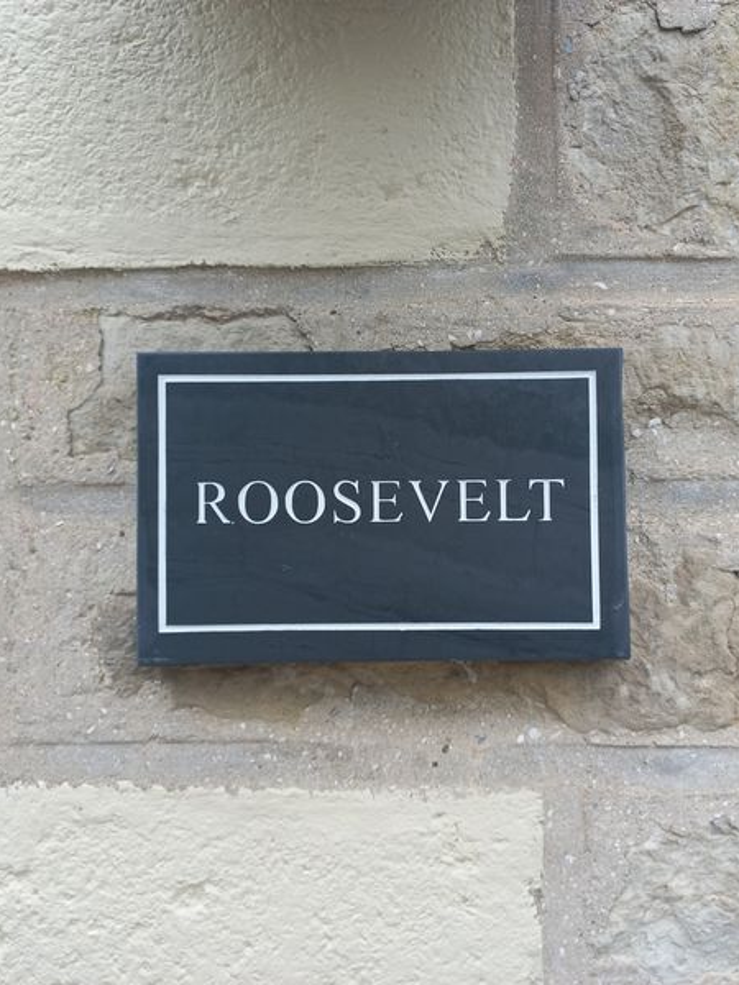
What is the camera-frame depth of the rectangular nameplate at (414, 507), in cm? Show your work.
Edges: (138, 510), (625, 504)
Real span across the view ≈ 29.4 cm
Span in the image = √((625 - 138)² + (510 - 504)²) = 487 px
Focal length ≈ 950 px
Distance from the camera = focal length × real span / span in the image = 950 × 29.4 / 487 = 57.4 cm
